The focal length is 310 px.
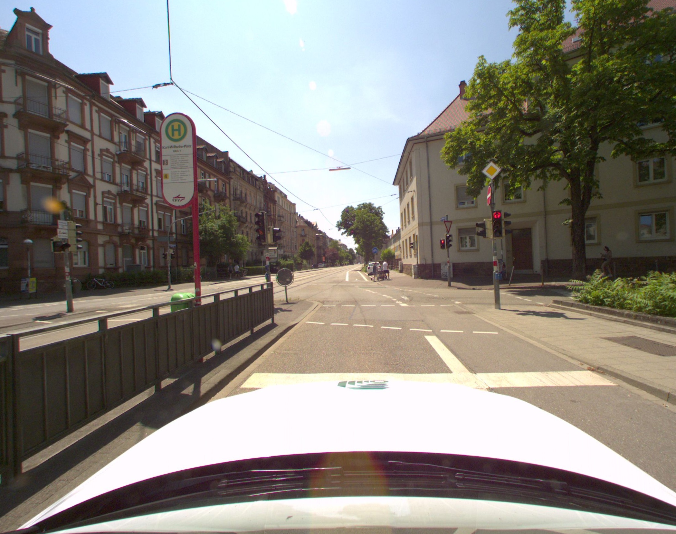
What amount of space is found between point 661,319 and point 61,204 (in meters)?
31.5

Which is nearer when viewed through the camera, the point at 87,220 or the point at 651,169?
the point at 651,169

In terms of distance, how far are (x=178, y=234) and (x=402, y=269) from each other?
2658cm

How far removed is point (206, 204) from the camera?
3909 cm

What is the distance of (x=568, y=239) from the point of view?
18138mm

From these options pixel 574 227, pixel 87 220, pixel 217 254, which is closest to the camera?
pixel 574 227

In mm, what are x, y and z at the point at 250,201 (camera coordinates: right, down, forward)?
(-16735, -12613, 61543)

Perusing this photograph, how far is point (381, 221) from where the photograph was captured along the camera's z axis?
63846 mm

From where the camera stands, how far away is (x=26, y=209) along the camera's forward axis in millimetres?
22514

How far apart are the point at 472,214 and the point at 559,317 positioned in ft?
49.4

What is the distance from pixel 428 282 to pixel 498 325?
45.4 ft

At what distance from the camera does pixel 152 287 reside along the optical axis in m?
27.9

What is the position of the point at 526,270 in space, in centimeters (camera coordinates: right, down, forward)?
(1272, 26, 2017)

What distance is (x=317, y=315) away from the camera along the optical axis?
30.5ft

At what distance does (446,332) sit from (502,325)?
162cm

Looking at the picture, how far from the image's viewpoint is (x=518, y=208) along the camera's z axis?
1967 centimetres

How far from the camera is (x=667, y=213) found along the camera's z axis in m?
15.3

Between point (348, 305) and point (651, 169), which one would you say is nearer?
point (348, 305)

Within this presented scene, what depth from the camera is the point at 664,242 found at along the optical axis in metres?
15.4

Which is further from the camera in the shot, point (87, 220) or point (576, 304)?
point (87, 220)

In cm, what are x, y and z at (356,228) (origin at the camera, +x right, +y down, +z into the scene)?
(356, -711, 5758)

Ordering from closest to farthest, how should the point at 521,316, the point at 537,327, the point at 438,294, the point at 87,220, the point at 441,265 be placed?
the point at 537,327
the point at 521,316
the point at 438,294
the point at 441,265
the point at 87,220

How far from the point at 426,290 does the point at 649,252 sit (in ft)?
41.0
